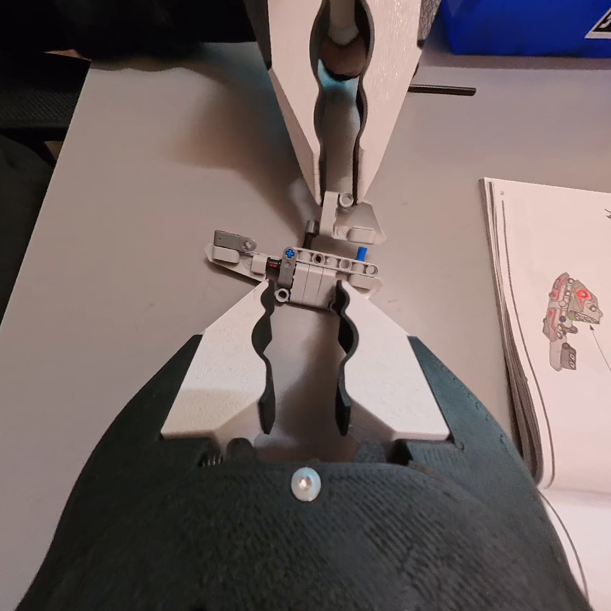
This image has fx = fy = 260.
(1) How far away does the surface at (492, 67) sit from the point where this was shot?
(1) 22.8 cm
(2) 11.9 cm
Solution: 1
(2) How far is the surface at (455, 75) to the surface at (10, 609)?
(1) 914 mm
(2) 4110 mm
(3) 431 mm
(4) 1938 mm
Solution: 3
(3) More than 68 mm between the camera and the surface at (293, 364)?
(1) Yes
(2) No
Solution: 1
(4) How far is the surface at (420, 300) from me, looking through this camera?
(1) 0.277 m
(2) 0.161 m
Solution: 2
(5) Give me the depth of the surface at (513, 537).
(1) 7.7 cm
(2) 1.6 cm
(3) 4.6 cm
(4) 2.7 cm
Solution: 3
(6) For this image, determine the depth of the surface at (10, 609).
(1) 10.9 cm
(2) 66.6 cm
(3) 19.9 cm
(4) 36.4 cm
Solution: 1
